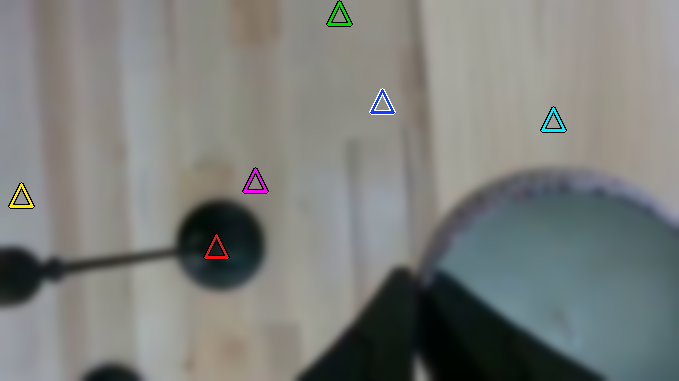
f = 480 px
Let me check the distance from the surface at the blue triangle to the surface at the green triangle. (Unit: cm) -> 7.4 centimeters
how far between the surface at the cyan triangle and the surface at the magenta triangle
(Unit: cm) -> 23.7 centimeters
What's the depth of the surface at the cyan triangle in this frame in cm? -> 19.5 centimeters
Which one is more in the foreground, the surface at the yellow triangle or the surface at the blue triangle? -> The surface at the blue triangle
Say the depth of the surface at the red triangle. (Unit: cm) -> 36.4 centimeters
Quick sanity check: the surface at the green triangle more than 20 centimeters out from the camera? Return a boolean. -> True
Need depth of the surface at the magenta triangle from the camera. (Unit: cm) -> 37.5 centimeters
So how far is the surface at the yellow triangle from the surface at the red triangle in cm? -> 18.1 centimeters
